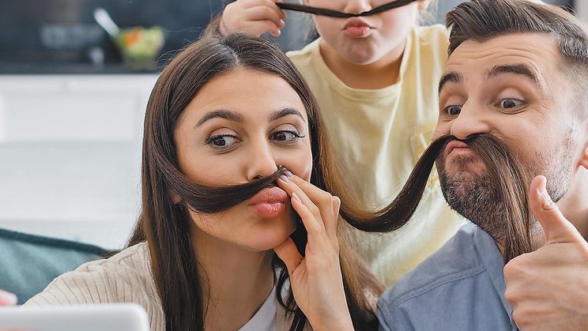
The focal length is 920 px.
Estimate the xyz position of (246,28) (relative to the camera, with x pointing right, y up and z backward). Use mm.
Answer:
(-86, 247, -1651)

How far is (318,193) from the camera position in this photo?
139 cm

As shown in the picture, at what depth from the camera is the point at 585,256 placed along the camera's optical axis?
3.91ft

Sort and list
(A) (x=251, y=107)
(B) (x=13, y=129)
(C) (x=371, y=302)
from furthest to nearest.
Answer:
(B) (x=13, y=129) → (C) (x=371, y=302) → (A) (x=251, y=107)

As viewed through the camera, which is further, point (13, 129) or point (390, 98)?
point (13, 129)

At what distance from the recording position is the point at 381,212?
1.56 m

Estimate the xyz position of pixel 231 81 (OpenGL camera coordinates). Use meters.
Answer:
(-0.10, 0.13, -1.42)

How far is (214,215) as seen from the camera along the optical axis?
136 centimetres

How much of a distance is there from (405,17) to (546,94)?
46 centimetres

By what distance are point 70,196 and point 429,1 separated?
1033mm

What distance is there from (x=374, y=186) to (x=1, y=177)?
1.23 m

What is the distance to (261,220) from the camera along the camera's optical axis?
1.35 meters

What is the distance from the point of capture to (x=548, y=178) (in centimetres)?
143

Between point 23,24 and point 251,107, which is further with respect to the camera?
point 23,24

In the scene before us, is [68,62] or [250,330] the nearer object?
[250,330]

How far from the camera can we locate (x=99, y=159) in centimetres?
286

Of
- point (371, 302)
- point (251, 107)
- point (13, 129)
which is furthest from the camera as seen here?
point (13, 129)

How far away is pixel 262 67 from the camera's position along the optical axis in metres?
1.46

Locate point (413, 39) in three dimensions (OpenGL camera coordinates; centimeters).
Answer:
(26, 28, -203)

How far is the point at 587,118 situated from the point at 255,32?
584 mm

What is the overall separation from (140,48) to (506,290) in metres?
3.79

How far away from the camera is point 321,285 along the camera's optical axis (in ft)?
4.44

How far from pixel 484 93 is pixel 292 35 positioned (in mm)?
2807
